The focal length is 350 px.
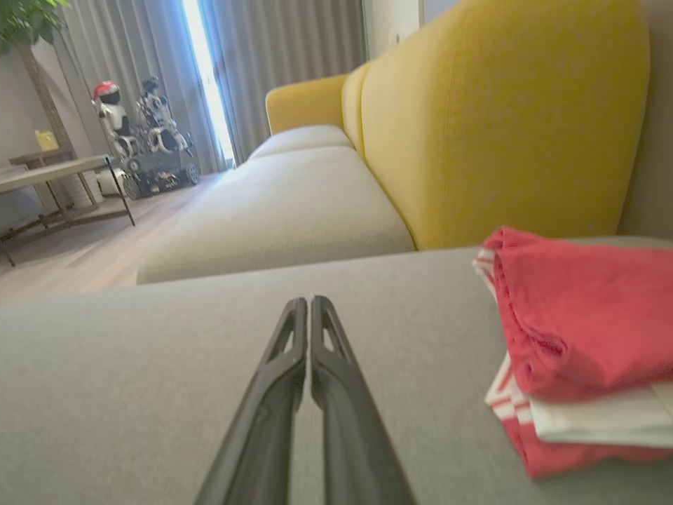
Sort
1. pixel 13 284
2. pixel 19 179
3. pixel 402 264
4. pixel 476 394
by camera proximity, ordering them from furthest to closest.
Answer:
pixel 19 179 > pixel 13 284 > pixel 402 264 > pixel 476 394

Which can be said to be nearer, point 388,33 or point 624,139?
point 624,139

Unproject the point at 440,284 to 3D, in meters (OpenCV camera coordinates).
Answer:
(0.104, 0.033, 0.356)

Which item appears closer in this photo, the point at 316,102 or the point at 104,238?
the point at 104,238

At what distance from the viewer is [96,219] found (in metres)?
2.140

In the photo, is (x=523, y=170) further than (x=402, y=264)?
Yes

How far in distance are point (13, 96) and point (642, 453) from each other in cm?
370.6

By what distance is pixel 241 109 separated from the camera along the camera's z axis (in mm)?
3493

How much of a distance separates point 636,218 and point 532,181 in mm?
182

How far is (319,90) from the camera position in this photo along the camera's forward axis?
267.9cm

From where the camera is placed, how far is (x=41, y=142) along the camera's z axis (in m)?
2.475

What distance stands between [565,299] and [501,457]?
10.9 centimetres

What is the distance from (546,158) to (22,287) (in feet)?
6.738

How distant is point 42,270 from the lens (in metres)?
1.657

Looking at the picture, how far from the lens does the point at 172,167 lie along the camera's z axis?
3178mm

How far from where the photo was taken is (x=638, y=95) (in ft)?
1.654

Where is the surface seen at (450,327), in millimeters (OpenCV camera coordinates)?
(93, 62, 289)

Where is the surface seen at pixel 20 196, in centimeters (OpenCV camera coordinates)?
(-215.2, -39.1, 216.4)

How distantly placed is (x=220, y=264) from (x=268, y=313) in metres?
0.332

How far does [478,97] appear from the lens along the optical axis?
1.652 ft

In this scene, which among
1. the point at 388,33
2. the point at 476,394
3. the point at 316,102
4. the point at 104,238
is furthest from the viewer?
the point at 316,102

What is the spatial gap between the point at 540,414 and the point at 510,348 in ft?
0.163

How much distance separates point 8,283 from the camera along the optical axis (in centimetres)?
155.4
